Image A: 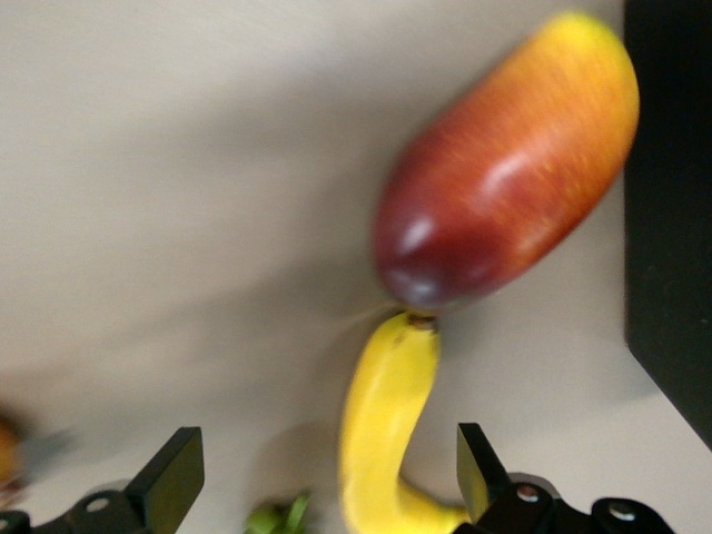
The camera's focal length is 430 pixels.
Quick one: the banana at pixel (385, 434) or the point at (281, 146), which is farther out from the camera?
The banana at pixel (385, 434).
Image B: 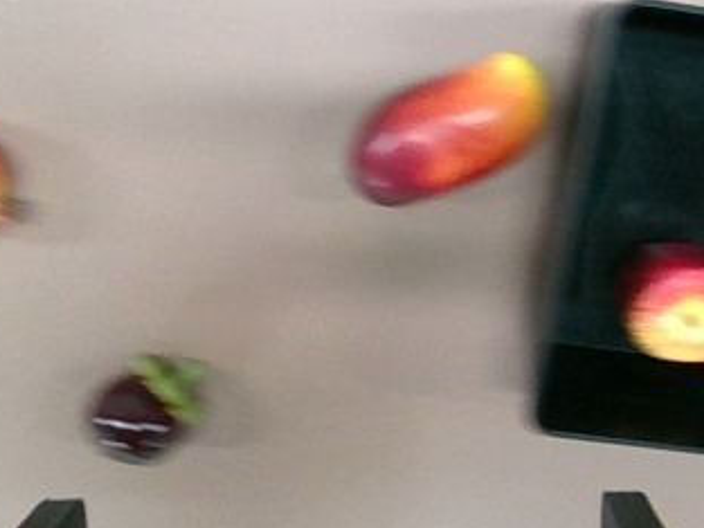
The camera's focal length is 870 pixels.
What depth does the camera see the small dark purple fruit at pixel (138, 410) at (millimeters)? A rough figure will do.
557 mm.
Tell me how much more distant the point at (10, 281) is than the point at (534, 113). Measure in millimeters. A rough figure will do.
104 mm.
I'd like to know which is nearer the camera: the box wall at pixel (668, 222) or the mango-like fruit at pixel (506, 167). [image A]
The mango-like fruit.
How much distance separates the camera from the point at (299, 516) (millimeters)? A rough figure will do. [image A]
274 mm.
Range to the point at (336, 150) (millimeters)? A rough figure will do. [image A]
184 mm.
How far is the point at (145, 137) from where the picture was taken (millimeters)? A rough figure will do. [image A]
175 mm.
